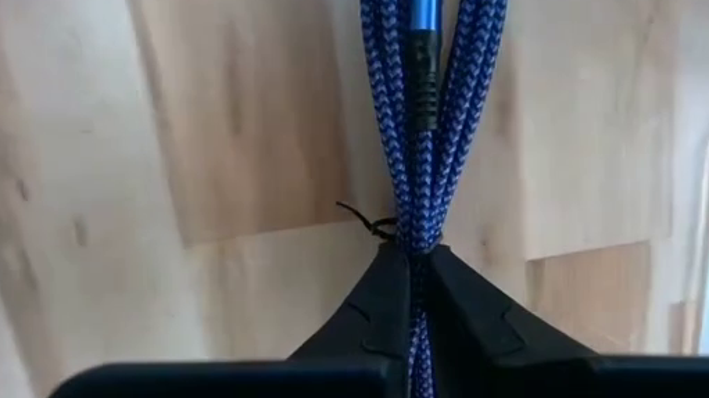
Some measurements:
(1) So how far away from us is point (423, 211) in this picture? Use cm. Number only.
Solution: 10.2
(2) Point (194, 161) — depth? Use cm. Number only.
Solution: 11.1
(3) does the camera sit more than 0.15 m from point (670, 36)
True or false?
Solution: False.
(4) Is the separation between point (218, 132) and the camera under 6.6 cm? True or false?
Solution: False.
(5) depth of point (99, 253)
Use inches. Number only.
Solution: 4.5
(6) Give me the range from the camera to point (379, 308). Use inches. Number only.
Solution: 2.8
